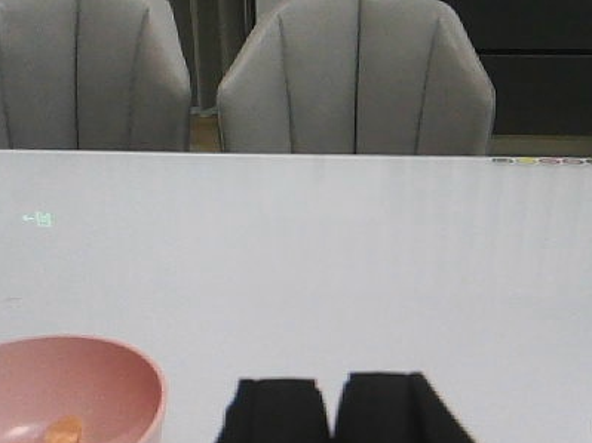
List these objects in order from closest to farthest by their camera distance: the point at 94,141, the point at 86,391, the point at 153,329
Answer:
the point at 86,391 < the point at 153,329 < the point at 94,141

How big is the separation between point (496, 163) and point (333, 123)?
0.50 m

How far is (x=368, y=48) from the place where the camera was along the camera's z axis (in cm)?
132.4

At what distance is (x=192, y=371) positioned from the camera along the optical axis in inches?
18.82

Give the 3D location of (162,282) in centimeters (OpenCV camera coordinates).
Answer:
(-10.9, 5.0, 59.8)

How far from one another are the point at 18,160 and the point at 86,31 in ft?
1.85

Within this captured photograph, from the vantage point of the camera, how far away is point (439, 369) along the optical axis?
47.6 cm

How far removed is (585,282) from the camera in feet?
1.94

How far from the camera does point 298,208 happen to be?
0.75 m

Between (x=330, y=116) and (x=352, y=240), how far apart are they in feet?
2.30

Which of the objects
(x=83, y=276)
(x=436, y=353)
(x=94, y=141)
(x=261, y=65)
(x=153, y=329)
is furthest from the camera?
(x=94, y=141)

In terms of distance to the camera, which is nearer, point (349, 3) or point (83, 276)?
point (83, 276)

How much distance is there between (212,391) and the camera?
1.491 feet

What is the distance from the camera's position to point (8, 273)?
615 mm

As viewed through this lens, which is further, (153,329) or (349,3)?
(349,3)

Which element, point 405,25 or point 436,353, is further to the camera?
point 405,25

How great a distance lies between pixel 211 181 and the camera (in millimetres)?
835

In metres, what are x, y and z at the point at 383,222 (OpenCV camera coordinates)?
(0.086, 0.001, 0.714)

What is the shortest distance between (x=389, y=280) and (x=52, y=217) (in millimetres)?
348

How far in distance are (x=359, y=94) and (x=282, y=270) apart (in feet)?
2.57

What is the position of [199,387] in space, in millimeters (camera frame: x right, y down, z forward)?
(-60, 104, 460)

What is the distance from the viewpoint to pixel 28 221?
72.3cm

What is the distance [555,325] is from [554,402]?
0.10m
